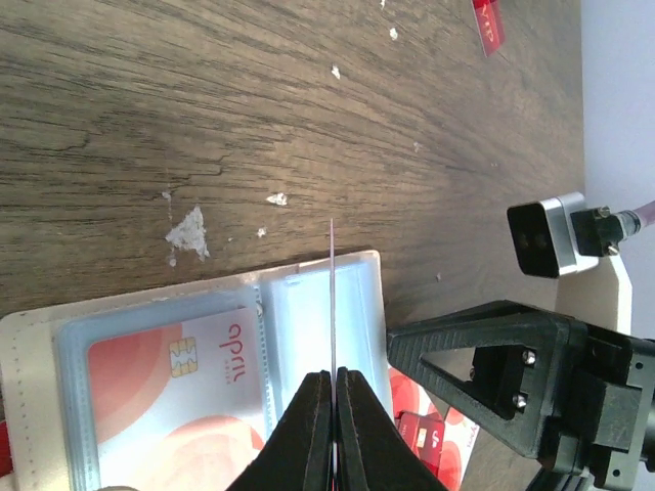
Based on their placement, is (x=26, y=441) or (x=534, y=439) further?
(x=534, y=439)

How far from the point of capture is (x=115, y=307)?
122 mm

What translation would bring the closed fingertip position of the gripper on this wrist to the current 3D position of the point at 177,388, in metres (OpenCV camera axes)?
(-0.049, 0.009, 0.029)

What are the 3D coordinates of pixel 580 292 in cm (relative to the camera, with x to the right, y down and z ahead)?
(13.5, 2.3, 21.5)

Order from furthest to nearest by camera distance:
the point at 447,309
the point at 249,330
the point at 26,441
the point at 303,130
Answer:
the point at 447,309 > the point at 303,130 > the point at 249,330 > the point at 26,441

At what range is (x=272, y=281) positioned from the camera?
161mm

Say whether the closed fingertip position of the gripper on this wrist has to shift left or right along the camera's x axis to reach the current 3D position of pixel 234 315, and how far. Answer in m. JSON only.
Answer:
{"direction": "left", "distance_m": 0.034}

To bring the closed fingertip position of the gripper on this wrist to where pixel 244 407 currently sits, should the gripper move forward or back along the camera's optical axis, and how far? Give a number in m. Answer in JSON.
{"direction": "forward", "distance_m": 0.046}

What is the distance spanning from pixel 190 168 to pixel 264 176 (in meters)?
0.032

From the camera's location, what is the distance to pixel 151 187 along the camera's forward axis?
0.131 metres

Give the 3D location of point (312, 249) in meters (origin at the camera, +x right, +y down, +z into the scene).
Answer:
(-0.009, 0.000, 0.184)

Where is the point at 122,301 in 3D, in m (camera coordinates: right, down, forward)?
(-0.065, 0.016, 0.123)

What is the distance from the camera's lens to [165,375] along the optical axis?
0.122 meters

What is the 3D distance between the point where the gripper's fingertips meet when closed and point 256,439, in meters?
0.067

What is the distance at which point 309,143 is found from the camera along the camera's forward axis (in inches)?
7.19

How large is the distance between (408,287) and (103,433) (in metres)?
0.173

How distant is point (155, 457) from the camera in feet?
0.387

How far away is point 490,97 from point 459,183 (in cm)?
10.0

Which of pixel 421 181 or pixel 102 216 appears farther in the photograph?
pixel 421 181

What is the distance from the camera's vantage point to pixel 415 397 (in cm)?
24.2

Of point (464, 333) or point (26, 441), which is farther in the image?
point (464, 333)

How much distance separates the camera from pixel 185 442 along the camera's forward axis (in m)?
0.125

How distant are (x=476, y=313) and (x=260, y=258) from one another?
0.126 metres

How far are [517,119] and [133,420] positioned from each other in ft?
1.296

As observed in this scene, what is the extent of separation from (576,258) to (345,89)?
143mm

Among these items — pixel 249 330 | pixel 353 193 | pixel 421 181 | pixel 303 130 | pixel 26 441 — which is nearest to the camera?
pixel 26 441

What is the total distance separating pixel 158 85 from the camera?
0.132m
